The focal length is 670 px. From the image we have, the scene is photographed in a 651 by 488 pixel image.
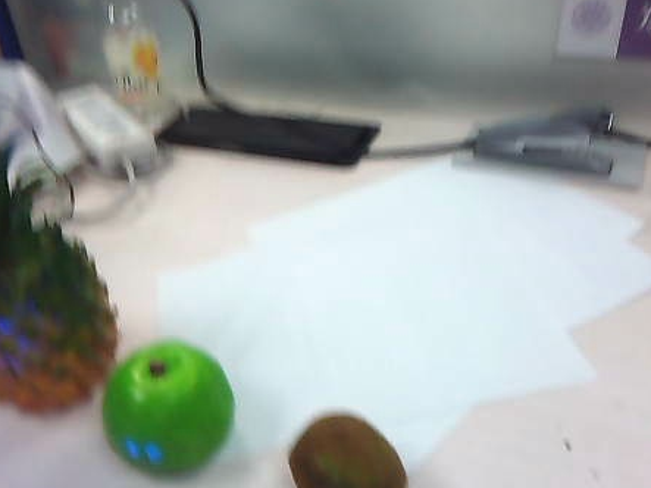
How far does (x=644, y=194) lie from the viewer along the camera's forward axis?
2.064 feet

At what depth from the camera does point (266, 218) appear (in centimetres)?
64.3

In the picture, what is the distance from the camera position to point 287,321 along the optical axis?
1.703 feet

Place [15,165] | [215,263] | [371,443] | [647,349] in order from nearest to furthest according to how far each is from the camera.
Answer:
[371,443]
[647,349]
[215,263]
[15,165]

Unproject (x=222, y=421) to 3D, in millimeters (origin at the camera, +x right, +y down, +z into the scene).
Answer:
(-62, 107, 402)

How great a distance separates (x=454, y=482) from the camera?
39.4 centimetres

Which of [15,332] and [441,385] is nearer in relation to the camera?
[15,332]

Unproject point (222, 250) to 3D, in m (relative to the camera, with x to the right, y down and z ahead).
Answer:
(-0.093, 0.006, 0.602)

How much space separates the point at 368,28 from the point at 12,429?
1.825 feet

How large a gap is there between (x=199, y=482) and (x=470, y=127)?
518mm

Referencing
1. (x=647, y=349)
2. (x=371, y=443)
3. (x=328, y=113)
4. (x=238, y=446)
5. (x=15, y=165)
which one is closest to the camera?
(x=371, y=443)

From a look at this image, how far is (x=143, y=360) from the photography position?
15.76 inches

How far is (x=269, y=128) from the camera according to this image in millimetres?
788

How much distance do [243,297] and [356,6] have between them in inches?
15.47

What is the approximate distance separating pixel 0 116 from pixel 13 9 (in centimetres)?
23.1

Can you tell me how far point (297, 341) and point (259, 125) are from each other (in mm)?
371

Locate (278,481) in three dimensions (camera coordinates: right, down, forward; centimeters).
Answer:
(-2.9, 14.4, 40.2)

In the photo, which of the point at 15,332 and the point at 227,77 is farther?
the point at 227,77

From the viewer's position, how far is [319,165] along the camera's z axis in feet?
2.363

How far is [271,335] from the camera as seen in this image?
506 millimetres

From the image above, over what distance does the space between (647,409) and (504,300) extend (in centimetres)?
13.0

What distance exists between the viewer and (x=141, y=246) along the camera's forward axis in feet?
2.027

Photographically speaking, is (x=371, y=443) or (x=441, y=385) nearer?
(x=371, y=443)
